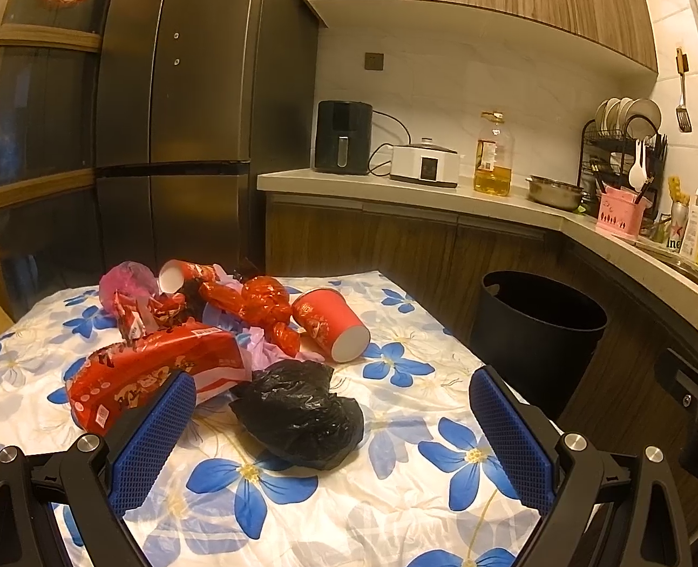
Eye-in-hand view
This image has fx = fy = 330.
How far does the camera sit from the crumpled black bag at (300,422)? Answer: 23.6 centimeters
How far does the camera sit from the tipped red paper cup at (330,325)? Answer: 37.1 centimeters
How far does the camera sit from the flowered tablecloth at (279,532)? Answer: 18.9 centimeters
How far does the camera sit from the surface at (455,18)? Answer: 99.1 centimeters
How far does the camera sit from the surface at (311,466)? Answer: 24.0 centimeters
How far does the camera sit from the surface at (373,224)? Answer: 101.8 centimeters
